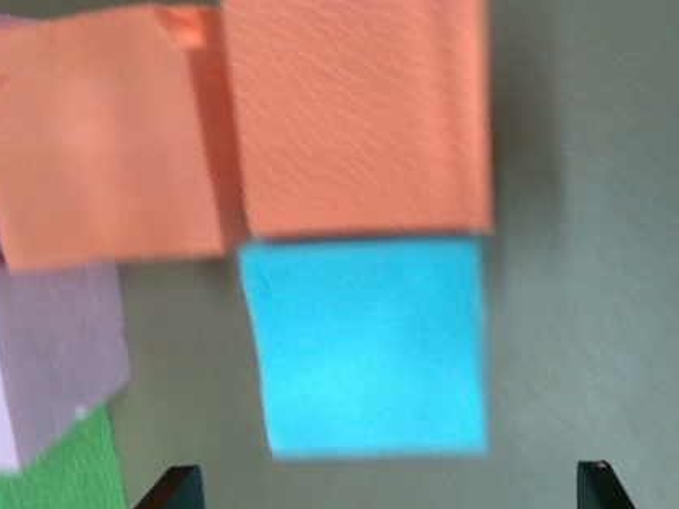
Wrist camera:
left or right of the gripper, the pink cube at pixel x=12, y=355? left
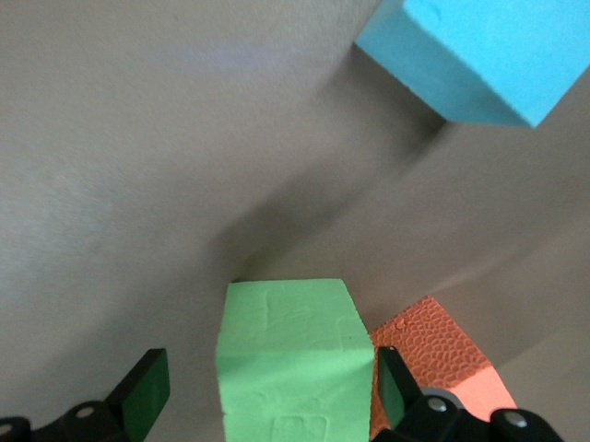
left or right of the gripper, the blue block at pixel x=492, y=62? right
